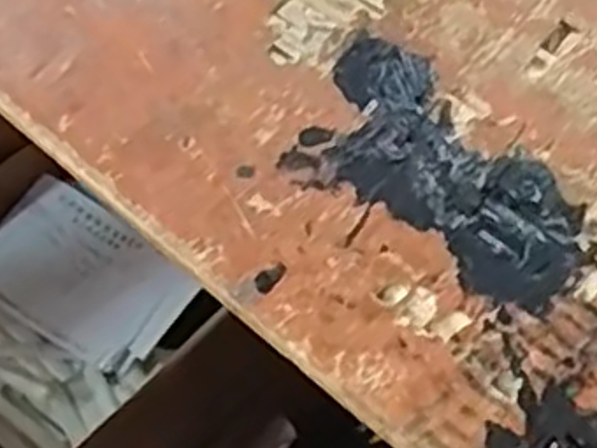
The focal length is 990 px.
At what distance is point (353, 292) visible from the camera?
46.0cm

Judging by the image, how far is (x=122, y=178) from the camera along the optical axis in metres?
0.53

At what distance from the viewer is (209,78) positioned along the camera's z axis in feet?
1.77

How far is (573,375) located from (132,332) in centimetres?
67.8

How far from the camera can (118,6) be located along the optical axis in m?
0.58

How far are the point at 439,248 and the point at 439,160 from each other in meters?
0.05

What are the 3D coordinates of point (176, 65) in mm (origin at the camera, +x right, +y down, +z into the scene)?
(-64, -85, 544)

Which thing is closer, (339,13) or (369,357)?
(369,357)

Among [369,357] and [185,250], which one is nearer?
[369,357]

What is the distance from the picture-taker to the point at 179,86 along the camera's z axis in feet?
1.76

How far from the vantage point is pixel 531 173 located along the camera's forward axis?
471mm

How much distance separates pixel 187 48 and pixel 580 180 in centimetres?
22.6

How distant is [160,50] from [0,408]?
62.1 centimetres

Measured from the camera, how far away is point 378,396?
43.3cm

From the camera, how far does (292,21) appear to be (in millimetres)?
553

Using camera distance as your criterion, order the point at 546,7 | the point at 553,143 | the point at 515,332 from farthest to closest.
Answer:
the point at 546,7
the point at 553,143
the point at 515,332

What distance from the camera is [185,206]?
503mm

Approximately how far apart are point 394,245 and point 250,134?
10.4 centimetres

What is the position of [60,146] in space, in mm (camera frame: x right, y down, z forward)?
(-125, -41, 547)

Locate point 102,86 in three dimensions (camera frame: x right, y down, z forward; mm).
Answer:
(-104, -74, 551)

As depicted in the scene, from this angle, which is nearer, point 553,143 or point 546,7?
point 553,143

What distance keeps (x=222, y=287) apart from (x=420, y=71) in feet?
0.50

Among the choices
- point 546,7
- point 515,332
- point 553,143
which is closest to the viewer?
point 515,332
